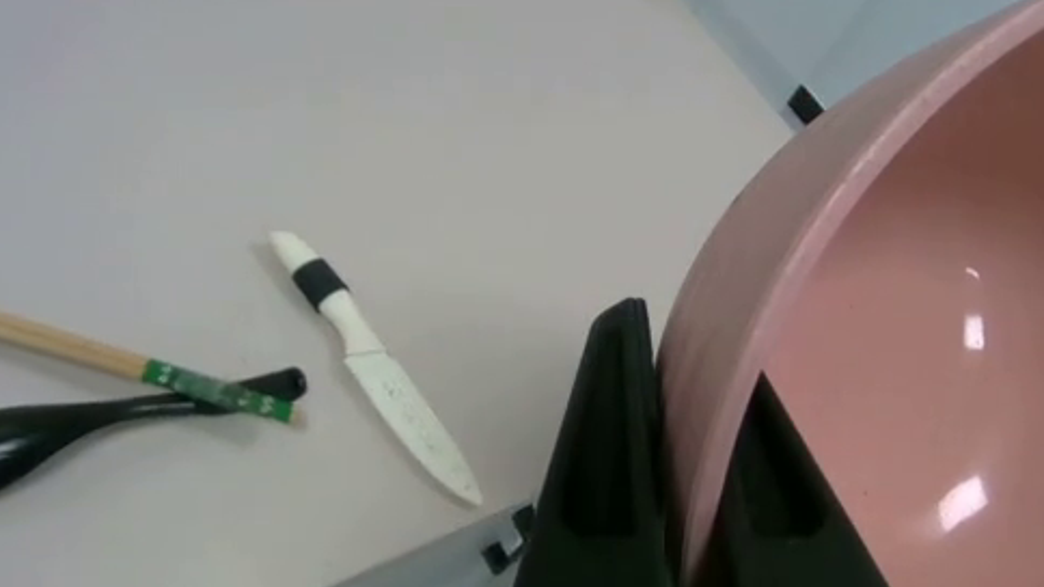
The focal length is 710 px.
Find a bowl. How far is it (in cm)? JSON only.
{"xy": [997, 272], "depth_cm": 16.2}
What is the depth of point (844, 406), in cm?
16.2
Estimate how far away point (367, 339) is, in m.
0.405
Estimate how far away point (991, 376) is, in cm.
16.9
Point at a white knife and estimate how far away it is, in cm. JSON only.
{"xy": [397, 402], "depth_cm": 39.4}
